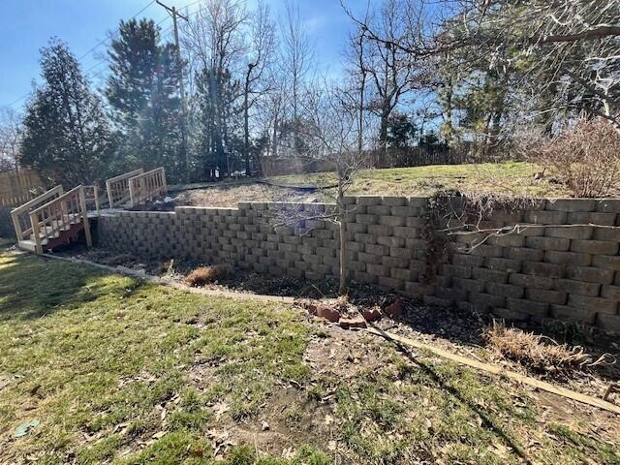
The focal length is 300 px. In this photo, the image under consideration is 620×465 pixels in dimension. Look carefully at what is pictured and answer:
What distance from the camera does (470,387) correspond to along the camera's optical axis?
2.23 meters

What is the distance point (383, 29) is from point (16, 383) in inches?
252

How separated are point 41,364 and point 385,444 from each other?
9.82 feet

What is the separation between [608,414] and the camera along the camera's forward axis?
2.01 meters

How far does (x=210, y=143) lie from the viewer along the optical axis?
14844 mm

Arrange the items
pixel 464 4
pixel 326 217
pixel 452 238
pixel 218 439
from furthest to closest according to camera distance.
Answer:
pixel 326 217
pixel 452 238
pixel 464 4
pixel 218 439

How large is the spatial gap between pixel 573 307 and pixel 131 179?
9855 mm

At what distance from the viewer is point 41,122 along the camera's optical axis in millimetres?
12125

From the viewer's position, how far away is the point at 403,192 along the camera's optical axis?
15.3ft

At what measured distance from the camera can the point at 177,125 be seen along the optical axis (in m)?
14.6

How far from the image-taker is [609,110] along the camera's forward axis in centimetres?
327

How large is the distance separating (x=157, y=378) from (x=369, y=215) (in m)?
2.97

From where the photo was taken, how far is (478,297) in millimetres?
3371

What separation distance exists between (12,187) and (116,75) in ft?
21.7

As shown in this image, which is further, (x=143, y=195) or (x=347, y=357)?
(x=143, y=195)

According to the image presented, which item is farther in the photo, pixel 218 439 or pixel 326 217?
pixel 326 217

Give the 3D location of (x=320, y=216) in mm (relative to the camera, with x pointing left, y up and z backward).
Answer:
(-135, 213, -4039)

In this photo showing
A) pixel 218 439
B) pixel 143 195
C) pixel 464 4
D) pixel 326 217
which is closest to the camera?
pixel 218 439

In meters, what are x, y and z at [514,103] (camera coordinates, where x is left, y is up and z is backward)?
(-2.98, 1.88, -4.41)

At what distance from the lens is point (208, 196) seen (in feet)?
28.3

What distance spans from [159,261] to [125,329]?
3.55 metres

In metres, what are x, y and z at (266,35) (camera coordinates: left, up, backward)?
(2.08, 9.52, -14.66)

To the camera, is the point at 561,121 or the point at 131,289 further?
the point at 131,289
